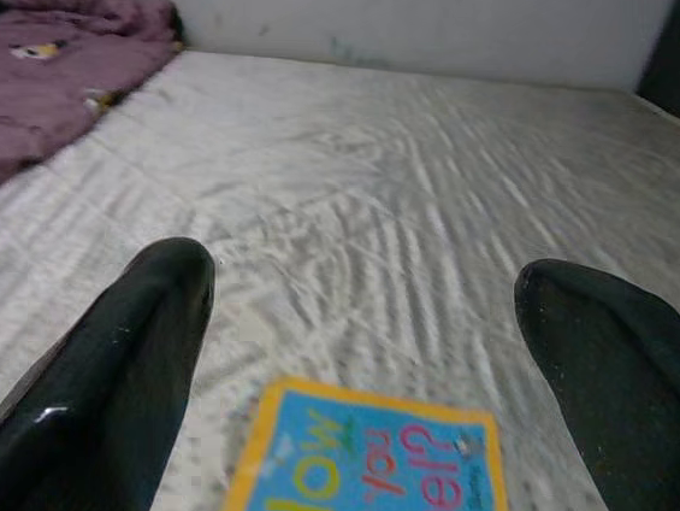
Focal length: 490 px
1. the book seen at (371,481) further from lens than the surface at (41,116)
no
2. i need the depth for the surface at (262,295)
0.500 m
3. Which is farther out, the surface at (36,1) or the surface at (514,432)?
the surface at (36,1)
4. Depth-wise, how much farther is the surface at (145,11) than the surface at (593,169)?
0.246 m
